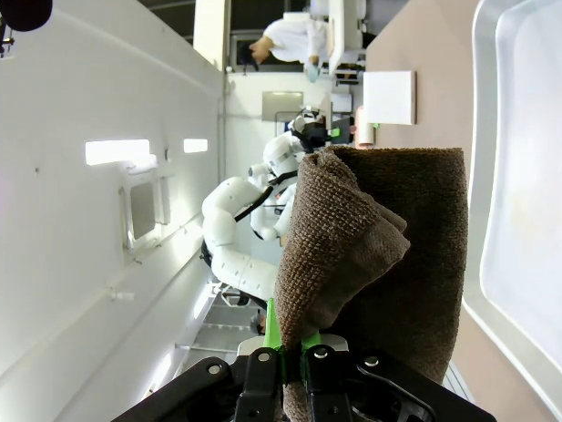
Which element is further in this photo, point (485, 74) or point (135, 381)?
point (135, 381)

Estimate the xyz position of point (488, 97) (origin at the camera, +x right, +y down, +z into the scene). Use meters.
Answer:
(0.234, -0.130, 0.309)

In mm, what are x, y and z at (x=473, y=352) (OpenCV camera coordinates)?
(247, 180, 349)

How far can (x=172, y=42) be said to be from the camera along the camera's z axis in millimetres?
3545

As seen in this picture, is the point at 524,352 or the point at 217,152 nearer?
the point at 524,352

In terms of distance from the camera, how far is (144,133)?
120.12 inches

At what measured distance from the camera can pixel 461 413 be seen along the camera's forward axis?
0.065m

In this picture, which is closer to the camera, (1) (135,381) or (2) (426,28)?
(2) (426,28)

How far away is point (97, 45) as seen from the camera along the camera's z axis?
6.766ft

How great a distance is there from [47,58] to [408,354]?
7.559 feet

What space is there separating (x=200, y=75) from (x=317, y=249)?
522.4 cm

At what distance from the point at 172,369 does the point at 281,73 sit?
5.001 meters

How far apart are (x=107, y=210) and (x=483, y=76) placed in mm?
2656

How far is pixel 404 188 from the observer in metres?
0.115

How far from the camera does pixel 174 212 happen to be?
3917mm

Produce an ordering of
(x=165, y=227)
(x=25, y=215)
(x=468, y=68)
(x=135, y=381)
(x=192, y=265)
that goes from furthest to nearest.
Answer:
(x=192, y=265) → (x=165, y=227) → (x=135, y=381) → (x=25, y=215) → (x=468, y=68)

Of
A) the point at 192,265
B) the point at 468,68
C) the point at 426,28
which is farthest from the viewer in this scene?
the point at 192,265

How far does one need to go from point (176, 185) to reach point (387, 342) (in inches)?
160.47

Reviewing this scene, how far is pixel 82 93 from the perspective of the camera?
1.977 meters

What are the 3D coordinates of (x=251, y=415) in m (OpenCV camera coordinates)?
(-0.007, 0.051, 0.073)

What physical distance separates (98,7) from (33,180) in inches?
57.68

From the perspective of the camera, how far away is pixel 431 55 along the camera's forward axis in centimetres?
49.3

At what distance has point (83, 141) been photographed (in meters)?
2.061
